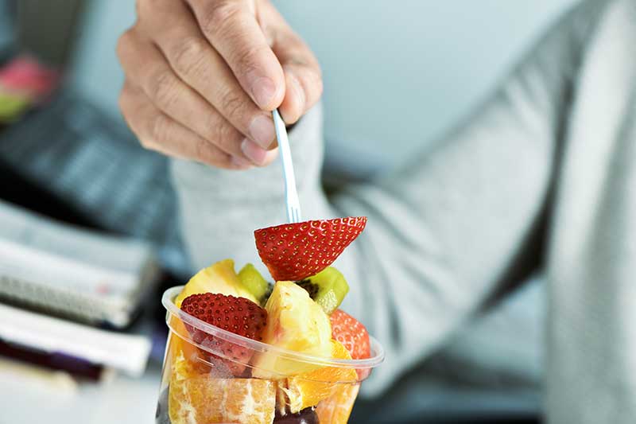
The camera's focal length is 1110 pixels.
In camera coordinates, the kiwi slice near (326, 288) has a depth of 492 mm.
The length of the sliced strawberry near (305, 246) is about 48 mm.
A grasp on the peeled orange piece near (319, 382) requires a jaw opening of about 22 mm.
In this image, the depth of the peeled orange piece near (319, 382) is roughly 451 mm.
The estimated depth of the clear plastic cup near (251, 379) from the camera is 447 mm.
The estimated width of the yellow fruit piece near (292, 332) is 27 mm.
